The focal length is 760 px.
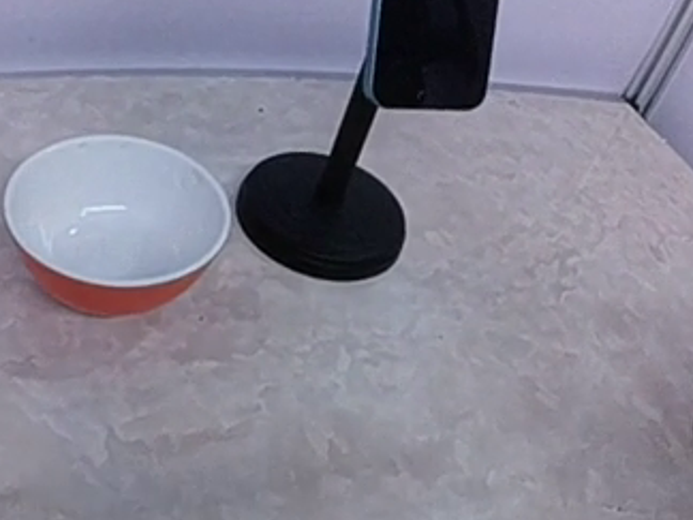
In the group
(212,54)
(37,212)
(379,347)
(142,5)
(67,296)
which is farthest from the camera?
(212,54)

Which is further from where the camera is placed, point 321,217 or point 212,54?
point 212,54

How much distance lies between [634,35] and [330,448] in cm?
66.4

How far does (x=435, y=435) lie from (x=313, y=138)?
0.874ft

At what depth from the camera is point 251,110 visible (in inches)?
22.61

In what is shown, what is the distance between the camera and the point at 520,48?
2.493ft

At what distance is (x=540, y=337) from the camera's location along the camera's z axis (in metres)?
0.48

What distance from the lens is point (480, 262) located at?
520mm

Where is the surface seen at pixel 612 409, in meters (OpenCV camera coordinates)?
(0.169, 0.093, 0.452)

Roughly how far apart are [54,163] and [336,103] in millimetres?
285

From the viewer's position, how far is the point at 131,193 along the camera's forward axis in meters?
0.41

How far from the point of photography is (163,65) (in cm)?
60.9

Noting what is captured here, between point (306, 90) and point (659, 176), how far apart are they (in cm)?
36.5

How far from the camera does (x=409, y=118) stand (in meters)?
0.64

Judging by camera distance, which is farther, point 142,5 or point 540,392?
point 142,5

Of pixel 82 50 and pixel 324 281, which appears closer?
pixel 324 281

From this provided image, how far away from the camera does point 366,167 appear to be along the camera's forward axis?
0.56 meters

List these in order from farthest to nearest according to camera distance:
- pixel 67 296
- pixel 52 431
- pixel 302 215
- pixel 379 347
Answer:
pixel 302 215 → pixel 379 347 → pixel 67 296 → pixel 52 431

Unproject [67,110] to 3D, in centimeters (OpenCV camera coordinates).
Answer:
(-19.9, -10.9, 51.1)

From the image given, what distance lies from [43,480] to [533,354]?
0.990 ft

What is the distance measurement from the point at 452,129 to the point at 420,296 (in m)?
0.22

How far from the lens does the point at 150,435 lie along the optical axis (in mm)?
345

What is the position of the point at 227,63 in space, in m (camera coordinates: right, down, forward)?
(-0.101, -0.170, 0.633)
